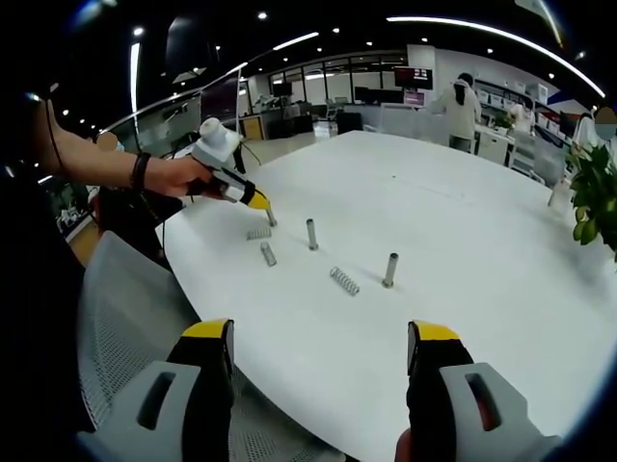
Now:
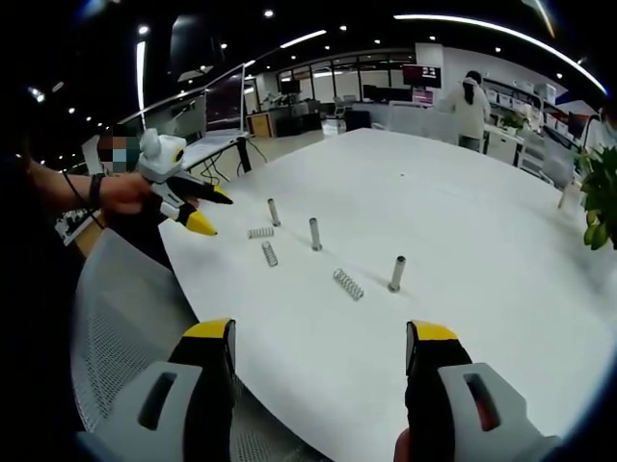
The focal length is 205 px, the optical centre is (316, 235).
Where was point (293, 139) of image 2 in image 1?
[285, 141]
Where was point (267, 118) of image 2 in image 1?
[259, 121]
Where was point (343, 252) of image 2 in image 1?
[339, 251]
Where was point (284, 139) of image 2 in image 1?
[276, 141]
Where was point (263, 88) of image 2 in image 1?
[255, 90]
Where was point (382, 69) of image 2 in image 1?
[374, 71]
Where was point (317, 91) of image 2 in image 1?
[309, 94]
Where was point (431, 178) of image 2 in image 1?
[422, 179]
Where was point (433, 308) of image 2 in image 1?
[425, 301]
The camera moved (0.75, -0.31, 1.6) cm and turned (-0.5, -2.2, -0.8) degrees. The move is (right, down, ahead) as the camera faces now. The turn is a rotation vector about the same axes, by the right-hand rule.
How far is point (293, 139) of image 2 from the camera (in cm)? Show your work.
Match in image 1: (285, 141)
Lens distortion: too large to triangulate
Depth by eye ≈ 441.8 cm
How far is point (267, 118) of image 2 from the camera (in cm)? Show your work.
Match in image 1: (259, 121)
Lens distortion: too large to triangulate
Depth by eye ≈ 447.5 cm
